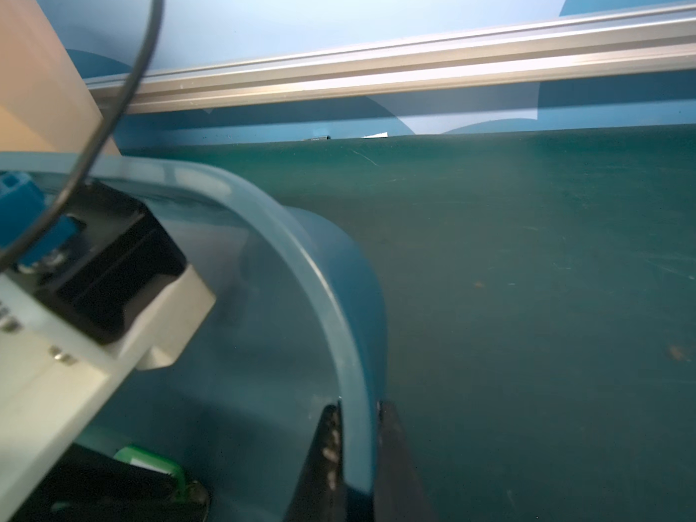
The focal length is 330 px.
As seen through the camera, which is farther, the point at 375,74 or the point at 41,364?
the point at 375,74

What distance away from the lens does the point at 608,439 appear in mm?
158

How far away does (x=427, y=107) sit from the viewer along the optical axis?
0.338 m

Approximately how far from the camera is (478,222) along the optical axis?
10.07 inches

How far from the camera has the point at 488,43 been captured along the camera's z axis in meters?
0.260

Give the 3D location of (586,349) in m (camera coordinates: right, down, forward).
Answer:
(0.128, 0.044, 0.184)

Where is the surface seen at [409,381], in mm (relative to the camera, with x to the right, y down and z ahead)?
(34, 62, 190)

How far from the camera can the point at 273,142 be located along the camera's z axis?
1.302 ft

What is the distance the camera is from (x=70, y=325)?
0.076 m

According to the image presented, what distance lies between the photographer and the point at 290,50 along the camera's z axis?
0.339m

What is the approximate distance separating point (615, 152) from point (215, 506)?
0.357m

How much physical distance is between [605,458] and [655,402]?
3.8cm

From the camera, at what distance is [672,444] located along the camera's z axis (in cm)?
15.4

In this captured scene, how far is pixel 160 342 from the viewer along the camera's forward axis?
0.092 metres

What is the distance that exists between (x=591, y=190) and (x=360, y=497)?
27.8 centimetres

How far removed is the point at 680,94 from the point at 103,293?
422mm

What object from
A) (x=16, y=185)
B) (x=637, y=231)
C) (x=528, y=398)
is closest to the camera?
(x=16, y=185)

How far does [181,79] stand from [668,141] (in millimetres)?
447

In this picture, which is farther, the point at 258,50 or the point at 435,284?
the point at 258,50

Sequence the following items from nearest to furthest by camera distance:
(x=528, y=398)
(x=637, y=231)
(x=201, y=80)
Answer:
(x=528, y=398)
(x=637, y=231)
(x=201, y=80)

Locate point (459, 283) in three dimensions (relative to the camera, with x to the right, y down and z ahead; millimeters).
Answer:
(74, 13, 224)

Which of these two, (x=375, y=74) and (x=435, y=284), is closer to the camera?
(x=435, y=284)
